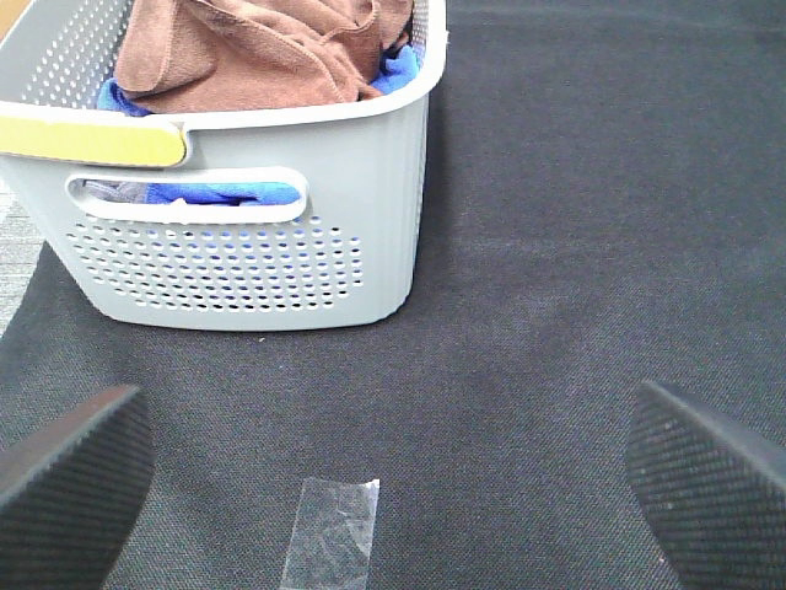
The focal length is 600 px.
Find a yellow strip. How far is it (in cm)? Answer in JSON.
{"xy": [92, 138], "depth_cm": 27.9}
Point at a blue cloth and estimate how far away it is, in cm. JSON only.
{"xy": [399, 68], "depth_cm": 54.9}
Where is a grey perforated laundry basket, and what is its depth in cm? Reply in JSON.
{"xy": [247, 258], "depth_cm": 35.6}
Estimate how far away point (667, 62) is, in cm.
63.2
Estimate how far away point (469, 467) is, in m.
0.364
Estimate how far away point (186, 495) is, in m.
0.357
